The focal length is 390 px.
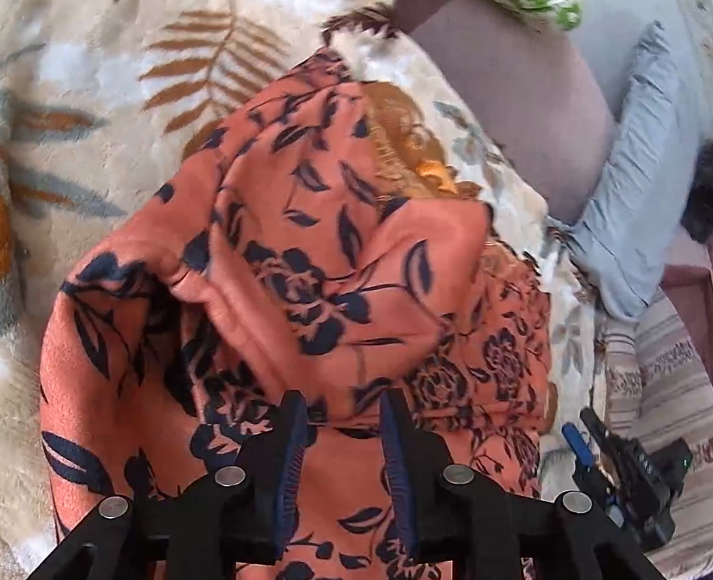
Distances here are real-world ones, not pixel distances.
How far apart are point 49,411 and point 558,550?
15.0 cm

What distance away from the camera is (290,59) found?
290mm

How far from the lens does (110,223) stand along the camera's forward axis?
17.1cm

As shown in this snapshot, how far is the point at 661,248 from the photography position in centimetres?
64.2

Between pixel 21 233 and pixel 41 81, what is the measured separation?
0.09 m

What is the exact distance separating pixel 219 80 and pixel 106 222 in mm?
135

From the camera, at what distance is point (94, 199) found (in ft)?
0.55

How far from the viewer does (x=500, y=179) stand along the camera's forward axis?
53.3 cm

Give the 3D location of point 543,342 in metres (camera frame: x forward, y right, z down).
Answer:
(0.429, 0.222, 0.062)

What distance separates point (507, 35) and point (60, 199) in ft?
1.76

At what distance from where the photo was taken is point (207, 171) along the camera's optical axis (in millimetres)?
177

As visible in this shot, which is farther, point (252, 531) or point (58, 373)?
point (58, 373)

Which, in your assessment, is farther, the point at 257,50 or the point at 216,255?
the point at 257,50

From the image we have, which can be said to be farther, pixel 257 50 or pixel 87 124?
pixel 257 50

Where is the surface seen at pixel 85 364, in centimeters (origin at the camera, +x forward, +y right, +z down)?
(10.9, -9.2, 2.5)

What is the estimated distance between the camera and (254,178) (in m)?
0.19

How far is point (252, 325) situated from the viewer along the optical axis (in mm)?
156

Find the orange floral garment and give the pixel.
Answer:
(324, 272)
